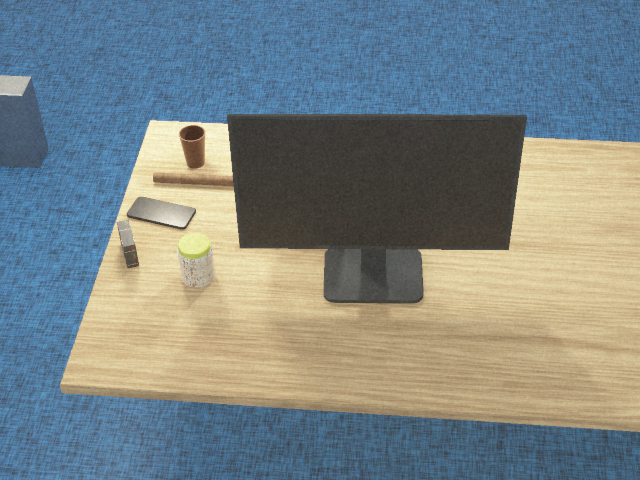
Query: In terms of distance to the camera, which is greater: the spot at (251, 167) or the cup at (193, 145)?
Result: The cup at (193, 145) lies farther out.
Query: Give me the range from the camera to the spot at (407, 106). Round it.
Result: The depth is 4.2m.
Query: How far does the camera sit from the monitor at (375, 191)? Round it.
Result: Close to 2.3m.
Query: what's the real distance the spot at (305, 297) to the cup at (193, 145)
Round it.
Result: I'd say 0.5m.
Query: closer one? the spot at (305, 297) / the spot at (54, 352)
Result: The spot at (305, 297), I think.
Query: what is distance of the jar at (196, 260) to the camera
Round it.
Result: Around 2.4m.
